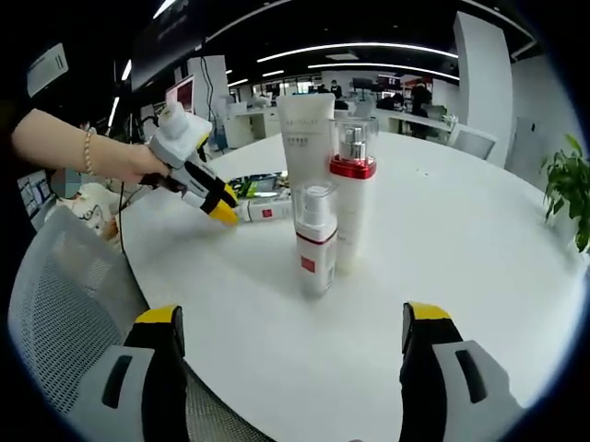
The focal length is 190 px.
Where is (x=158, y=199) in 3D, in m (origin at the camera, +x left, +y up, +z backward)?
(0.388, 0.065, -0.467)

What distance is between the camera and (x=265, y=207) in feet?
1.050

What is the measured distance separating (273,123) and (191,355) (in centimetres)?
312.6

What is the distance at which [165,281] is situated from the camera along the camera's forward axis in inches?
8.97

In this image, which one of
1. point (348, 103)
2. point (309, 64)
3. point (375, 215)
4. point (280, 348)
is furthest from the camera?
point (309, 64)

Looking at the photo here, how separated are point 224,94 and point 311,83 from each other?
8.368 feet

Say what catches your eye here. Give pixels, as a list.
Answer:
- mesh chair [75, 303]

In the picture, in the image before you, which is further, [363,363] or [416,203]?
[416,203]

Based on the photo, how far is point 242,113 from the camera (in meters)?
3.125

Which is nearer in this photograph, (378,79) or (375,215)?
(375,215)

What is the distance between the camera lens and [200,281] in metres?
0.228

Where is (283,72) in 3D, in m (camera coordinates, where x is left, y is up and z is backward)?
(0.253, 4.321, -4.420)

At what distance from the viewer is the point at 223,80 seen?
3.696 metres

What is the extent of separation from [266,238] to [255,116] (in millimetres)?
3826

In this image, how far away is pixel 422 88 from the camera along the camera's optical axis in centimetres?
267.2

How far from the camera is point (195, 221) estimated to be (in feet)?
1.140

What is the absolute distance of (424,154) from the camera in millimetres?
583

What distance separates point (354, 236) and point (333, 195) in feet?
0.215
